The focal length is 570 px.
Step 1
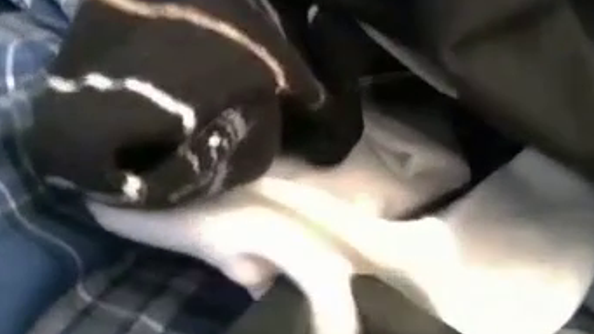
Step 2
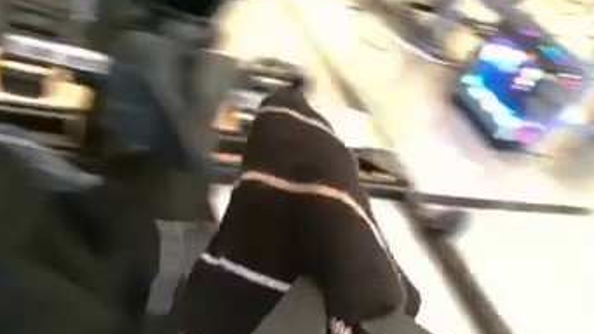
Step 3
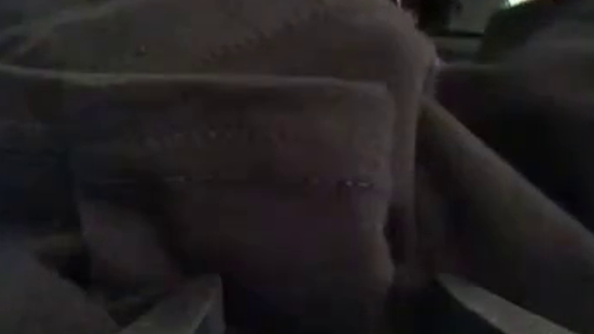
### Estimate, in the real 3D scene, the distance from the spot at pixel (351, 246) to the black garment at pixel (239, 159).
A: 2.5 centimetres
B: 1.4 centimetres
A

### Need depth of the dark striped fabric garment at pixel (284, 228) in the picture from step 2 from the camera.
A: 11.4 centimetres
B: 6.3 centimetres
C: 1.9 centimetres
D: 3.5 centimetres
A

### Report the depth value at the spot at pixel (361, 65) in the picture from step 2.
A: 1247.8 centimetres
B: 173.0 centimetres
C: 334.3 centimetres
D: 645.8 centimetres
C

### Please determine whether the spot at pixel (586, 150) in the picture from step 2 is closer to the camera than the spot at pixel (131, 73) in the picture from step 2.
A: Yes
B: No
B

